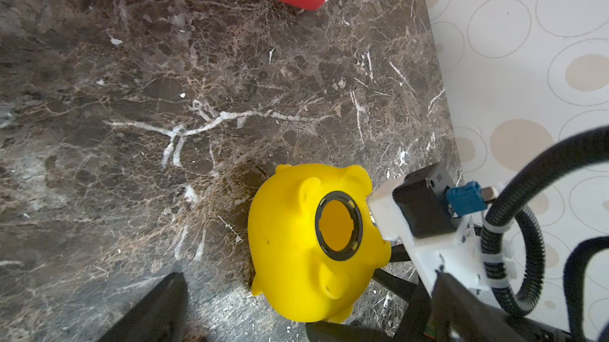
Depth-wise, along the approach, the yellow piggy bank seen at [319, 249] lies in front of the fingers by 7.1 centimeters.
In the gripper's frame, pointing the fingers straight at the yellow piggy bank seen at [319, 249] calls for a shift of 0.7 centimeters to the right and 6.2 centimeters down.
